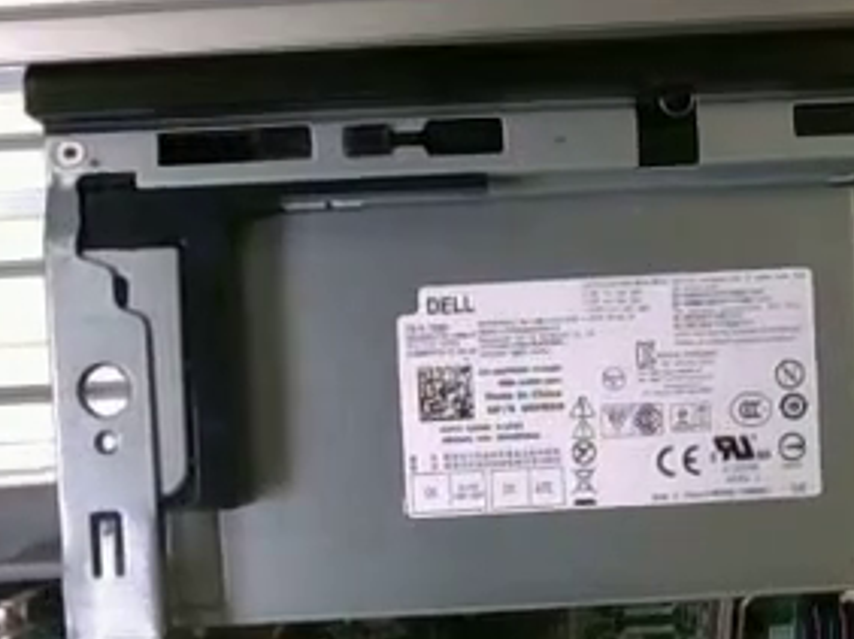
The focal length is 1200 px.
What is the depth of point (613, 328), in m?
0.222
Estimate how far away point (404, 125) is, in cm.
20.9
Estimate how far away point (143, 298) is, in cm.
20.7
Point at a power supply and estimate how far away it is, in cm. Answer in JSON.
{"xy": [564, 416], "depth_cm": 22.2}
